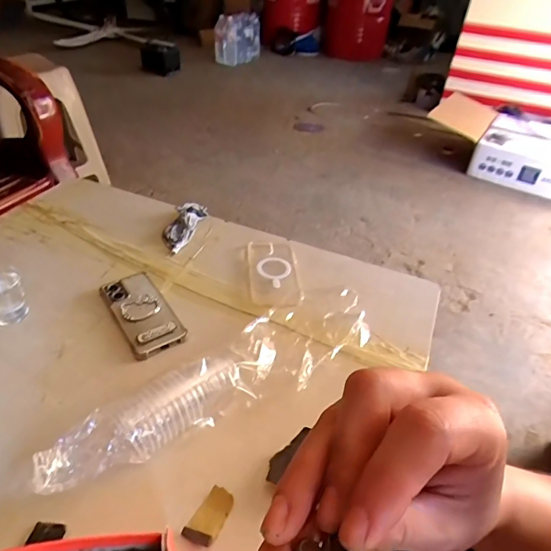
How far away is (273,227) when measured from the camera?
159.9 centimetres

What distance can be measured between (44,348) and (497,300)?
1.25 meters

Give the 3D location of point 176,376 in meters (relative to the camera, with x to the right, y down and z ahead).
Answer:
(-0.112, 0.114, 0.476)

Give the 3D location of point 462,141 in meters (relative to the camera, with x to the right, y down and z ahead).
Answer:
(0.935, -0.668, 2.115)

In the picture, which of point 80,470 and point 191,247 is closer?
point 80,470

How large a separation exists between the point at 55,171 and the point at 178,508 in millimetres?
1127

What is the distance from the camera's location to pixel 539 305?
4.358 ft

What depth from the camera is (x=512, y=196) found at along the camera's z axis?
179.0cm

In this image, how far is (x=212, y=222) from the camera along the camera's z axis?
2.674 ft

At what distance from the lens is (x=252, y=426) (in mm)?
489

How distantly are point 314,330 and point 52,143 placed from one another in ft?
3.40

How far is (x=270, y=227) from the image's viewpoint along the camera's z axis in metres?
1.59

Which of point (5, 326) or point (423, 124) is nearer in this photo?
point (5, 326)

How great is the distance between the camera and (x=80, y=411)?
502mm

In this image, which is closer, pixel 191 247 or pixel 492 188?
pixel 191 247

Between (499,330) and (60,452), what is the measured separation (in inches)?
47.09

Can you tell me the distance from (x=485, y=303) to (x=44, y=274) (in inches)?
47.50

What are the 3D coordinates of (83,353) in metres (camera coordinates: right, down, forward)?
(-0.260, 0.105, 0.572)

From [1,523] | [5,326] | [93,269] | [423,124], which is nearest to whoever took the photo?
[1,523]

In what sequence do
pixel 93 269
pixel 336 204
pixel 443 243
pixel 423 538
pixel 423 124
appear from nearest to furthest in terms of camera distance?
pixel 423 538 → pixel 93 269 → pixel 443 243 → pixel 336 204 → pixel 423 124

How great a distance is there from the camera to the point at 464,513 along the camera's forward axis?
173mm

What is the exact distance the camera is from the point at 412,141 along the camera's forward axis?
233.1cm

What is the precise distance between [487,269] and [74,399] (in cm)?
135.5
